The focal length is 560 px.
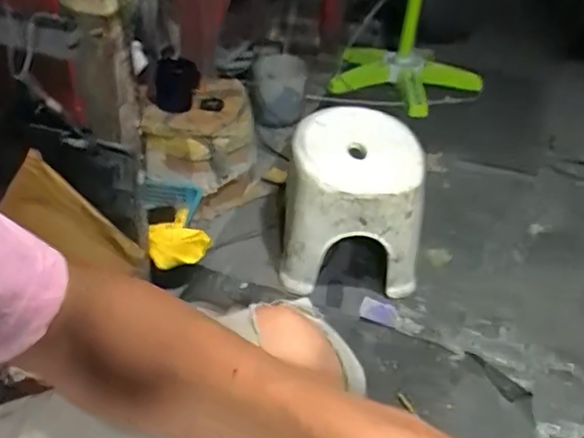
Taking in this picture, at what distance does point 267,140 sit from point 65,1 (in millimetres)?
1038

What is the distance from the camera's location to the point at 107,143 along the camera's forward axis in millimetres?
787

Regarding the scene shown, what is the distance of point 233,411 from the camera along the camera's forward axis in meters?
0.261

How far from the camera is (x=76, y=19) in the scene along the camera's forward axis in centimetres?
72.0

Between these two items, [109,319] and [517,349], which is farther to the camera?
[517,349]

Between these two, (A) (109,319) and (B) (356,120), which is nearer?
(A) (109,319)

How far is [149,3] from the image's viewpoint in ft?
4.065

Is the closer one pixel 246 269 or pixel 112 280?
pixel 112 280

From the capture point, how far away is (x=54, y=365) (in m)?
0.323

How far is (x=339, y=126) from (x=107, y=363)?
817 millimetres

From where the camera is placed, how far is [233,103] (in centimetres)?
128.0

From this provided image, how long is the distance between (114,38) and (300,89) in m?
0.971

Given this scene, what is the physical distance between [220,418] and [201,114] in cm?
105.2

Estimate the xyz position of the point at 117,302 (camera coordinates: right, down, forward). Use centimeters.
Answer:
(-10.4, 5.0, 32.7)

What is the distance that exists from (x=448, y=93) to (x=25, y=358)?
173.4 cm

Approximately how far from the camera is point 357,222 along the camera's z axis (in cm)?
95.1

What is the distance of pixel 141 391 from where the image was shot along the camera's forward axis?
29.4 centimetres

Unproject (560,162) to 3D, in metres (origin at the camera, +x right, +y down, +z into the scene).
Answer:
(0.665, -0.140, 1.442)

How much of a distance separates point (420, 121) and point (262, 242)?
94.2 cm

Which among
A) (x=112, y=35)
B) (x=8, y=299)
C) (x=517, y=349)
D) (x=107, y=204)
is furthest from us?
(x=517, y=349)

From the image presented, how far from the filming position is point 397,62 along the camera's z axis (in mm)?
1840

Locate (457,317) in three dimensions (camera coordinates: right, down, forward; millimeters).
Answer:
(298, 179, 1038)

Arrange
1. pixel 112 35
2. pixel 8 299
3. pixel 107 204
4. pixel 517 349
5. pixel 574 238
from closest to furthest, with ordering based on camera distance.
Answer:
1. pixel 8 299
2. pixel 112 35
3. pixel 107 204
4. pixel 517 349
5. pixel 574 238
